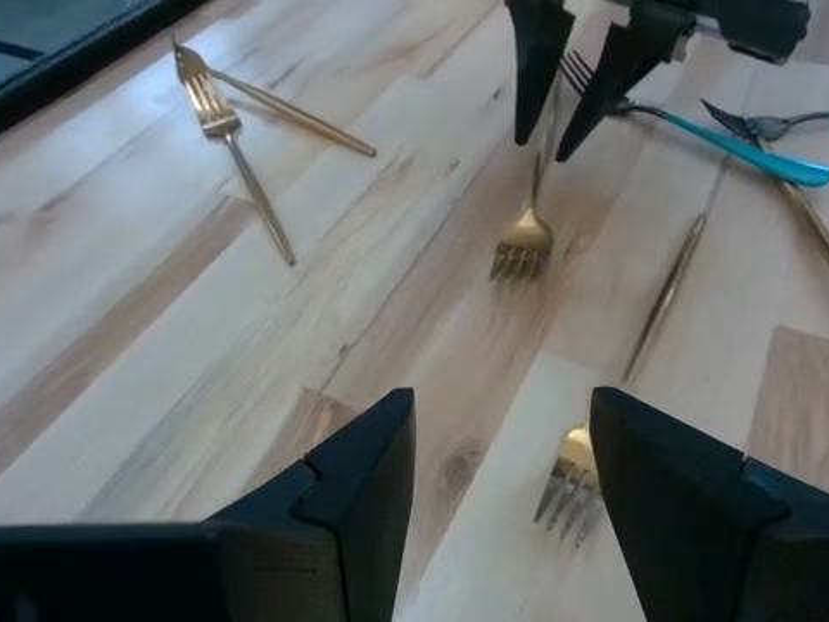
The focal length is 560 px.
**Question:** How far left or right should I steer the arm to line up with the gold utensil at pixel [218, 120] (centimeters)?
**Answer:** 17cm to the left

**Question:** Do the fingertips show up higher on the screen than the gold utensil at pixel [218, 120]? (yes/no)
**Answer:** no

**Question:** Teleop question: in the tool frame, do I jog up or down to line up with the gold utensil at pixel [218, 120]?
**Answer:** up

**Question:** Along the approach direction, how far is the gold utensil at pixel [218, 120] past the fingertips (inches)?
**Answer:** around 12in

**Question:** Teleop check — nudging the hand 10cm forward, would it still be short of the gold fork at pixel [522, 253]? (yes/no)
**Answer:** yes

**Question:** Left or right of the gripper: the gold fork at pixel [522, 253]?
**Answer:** right

